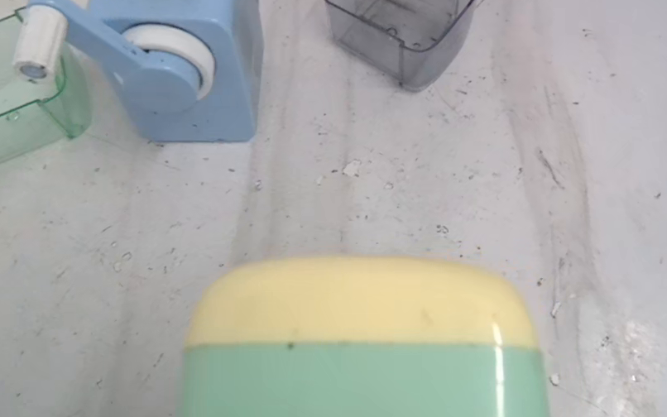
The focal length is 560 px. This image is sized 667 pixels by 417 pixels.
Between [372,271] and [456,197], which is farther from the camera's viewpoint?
[456,197]

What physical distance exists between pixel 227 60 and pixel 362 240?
0.087 metres

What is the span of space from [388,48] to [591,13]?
122 mm

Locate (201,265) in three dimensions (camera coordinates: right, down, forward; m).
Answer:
(-0.053, 0.021, 0.229)

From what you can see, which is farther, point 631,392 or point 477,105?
point 477,105

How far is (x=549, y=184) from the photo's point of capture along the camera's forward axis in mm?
246

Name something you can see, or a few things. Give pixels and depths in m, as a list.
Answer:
- bench (423, 197): 0.243 m

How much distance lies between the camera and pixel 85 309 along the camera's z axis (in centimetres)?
22.1

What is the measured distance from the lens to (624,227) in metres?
0.238

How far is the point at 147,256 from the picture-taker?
0.230 meters

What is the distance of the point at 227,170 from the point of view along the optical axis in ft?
0.811

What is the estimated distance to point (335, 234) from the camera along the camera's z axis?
0.236 m

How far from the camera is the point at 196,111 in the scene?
22.9 centimetres

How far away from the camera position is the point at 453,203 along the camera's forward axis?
0.242 m

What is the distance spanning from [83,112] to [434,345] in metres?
0.227

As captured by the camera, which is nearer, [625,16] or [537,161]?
[537,161]

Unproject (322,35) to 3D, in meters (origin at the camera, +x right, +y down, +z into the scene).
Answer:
(-0.005, -0.083, 0.280)

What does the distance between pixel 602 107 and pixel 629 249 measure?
6.8 cm
